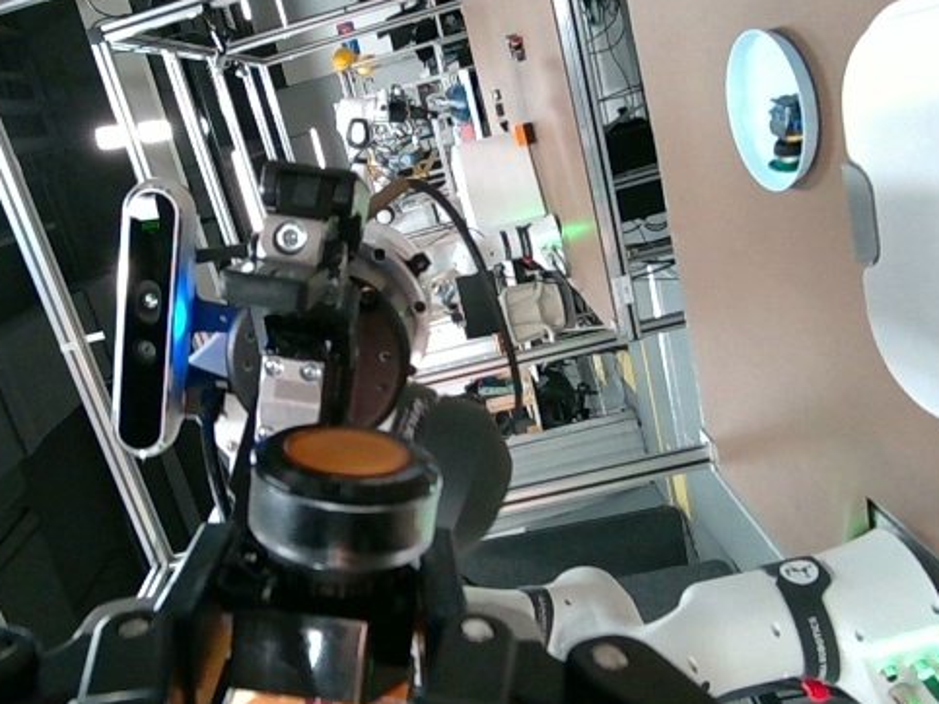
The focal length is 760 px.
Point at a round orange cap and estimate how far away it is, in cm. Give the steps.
Location: (333, 456)
Opposite edges: (284, 452), (409, 452)
Size in the image = 409 − 284 = 125 px
Real size ≈ 2.5 cm
Distance from the camera = focal length × real size / size in the image = 760 × 2.5 / 125 = 15.2 cm
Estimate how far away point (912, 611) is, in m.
0.758
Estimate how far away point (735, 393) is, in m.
1.261
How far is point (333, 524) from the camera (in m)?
0.129
